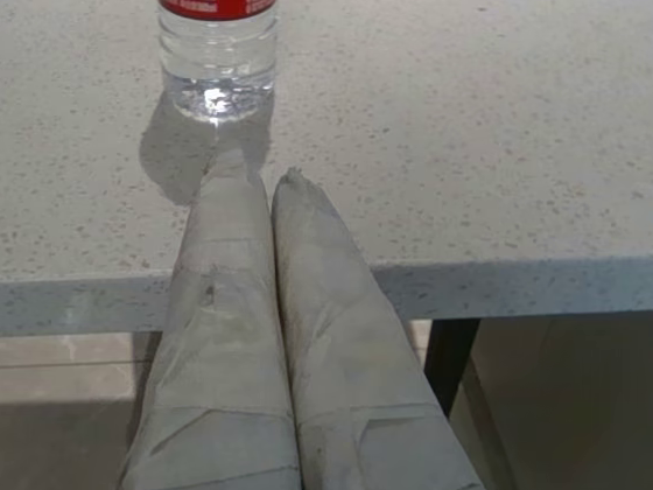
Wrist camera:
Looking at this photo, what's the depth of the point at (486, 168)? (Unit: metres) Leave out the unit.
0.364

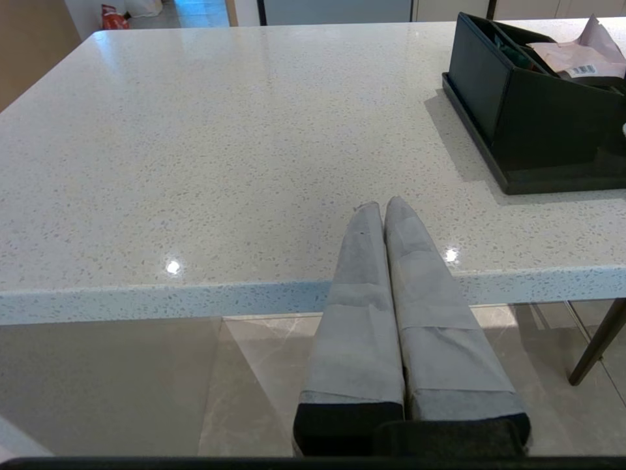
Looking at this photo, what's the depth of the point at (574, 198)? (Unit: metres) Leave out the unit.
0.370

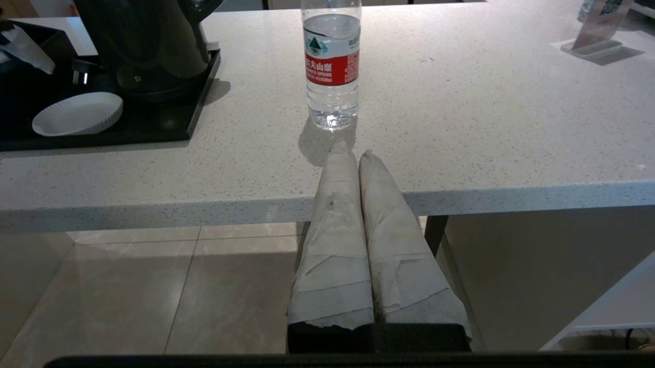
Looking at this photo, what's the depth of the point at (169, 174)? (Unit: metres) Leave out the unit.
0.332

